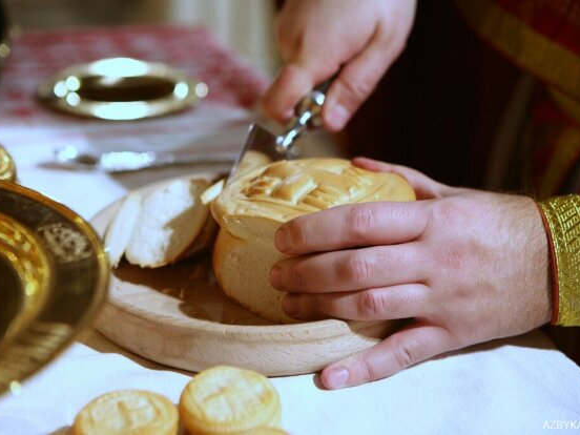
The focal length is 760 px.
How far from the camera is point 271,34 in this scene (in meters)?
3.03

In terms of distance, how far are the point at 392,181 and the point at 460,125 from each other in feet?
2.54

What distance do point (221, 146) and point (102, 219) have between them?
418 mm

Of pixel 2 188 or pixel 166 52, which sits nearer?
pixel 2 188

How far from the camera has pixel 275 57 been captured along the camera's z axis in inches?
120

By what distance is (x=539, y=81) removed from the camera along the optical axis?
113 centimetres

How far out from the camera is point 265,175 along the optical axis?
30.0 inches

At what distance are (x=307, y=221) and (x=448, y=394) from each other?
0.61 feet

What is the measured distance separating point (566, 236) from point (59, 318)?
17.7 inches

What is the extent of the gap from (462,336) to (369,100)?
101 cm

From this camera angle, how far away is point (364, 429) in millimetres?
585

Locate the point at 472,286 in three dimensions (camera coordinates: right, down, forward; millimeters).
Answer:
(158, 60, 661)

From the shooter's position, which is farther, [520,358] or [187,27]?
[187,27]

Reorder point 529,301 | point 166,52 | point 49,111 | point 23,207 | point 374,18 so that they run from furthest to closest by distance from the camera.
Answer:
1. point 166,52
2. point 49,111
3. point 374,18
4. point 529,301
5. point 23,207

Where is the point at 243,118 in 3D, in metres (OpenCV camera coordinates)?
(-0.08, -0.17, 1.30)

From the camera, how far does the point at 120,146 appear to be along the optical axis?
1187 mm

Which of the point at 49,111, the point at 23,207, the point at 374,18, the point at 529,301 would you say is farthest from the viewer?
the point at 49,111

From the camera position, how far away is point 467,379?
647 millimetres

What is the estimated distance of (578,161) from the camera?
3.17ft

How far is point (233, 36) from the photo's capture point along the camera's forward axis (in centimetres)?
303

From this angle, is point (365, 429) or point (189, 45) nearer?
point (365, 429)

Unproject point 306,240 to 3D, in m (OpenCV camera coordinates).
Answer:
(0.01, 0.02, 0.64)

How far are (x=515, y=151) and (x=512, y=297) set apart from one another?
0.56 meters
